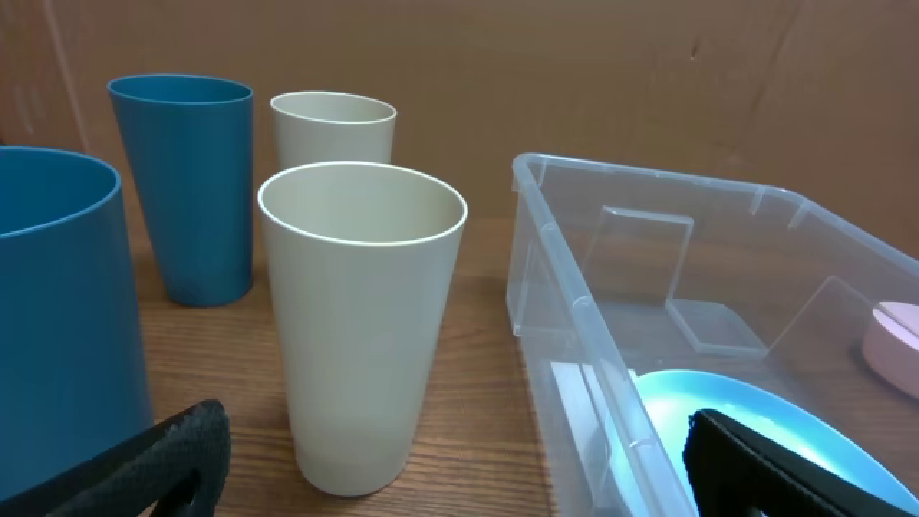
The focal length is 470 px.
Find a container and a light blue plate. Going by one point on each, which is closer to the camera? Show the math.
Container: pixel (687, 272), depth ~ 47.2 cm
Light blue plate: pixel (681, 392), depth ~ 32.6 cm
Depths: 32.6 < 47.2
Closer to the camera: light blue plate
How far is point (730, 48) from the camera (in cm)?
52.8
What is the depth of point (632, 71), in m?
0.54
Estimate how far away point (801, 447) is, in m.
0.30
